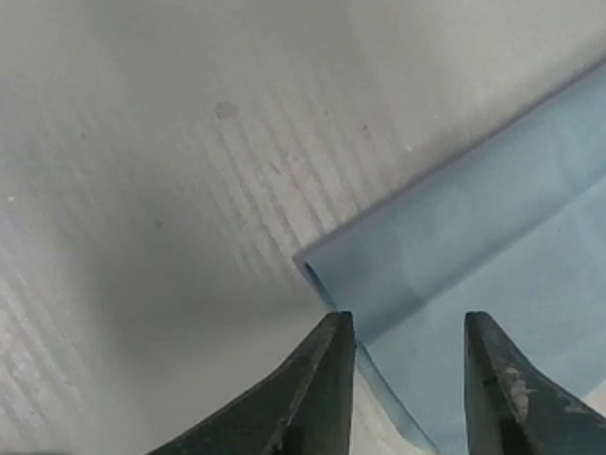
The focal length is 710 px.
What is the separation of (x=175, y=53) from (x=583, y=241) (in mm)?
108

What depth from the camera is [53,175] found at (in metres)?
0.145

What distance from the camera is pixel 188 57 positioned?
0.490 feet

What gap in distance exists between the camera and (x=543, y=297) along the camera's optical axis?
173mm

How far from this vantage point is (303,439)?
0.085 meters

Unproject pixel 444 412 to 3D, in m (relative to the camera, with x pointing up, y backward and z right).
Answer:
(-0.045, -0.168, 0.034)

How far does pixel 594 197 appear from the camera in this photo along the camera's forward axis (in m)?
0.175

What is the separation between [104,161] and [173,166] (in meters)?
0.013

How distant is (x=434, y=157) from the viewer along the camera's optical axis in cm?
16.4

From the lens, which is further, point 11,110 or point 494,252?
point 494,252

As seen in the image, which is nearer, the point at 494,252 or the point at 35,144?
the point at 35,144

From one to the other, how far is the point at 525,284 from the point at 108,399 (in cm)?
9.9

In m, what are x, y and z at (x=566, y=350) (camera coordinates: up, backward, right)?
(-0.032, -0.177, 0.068)

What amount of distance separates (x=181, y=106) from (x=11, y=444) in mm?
74

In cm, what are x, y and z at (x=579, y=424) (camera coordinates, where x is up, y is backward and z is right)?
(-2.5, -8.4, 3.4)

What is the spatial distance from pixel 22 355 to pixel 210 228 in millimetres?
43

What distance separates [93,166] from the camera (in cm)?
14.6

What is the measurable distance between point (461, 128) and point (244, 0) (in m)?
0.056

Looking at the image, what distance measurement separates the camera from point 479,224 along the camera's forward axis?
0.167 metres

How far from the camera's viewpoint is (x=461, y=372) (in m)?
0.168

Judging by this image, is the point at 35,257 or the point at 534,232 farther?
the point at 534,232
